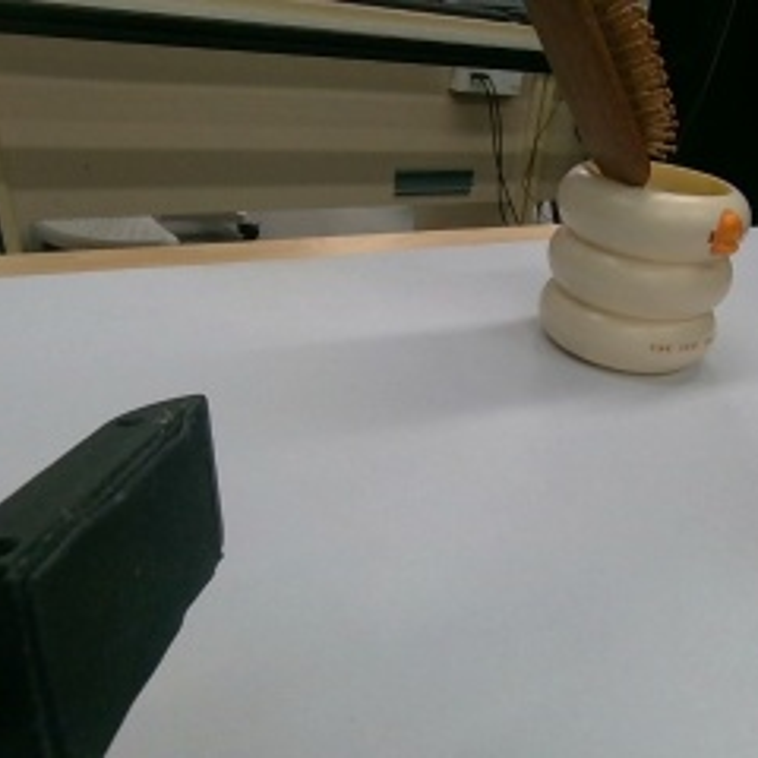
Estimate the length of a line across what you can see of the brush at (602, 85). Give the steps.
Actual span ≈ 4.6 cm
Opposite edges: (567, 100), (660, 61)
Span in the image = √((660 - 567)² + (100 - 61)²) = 101 px
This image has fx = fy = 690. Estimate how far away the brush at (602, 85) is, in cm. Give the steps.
Distance from the camera = focal length × actual span / span in the image = 690 × 4.6 / 101 = 31.4 cm
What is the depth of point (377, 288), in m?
0.442
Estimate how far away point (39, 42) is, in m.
1.162
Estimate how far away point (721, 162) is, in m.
1.543
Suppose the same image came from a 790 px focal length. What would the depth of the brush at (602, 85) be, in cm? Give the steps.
Distance from the camera = focal length × actual span / span in the image = 790 × 4.6 / 101 = 36.0 cm
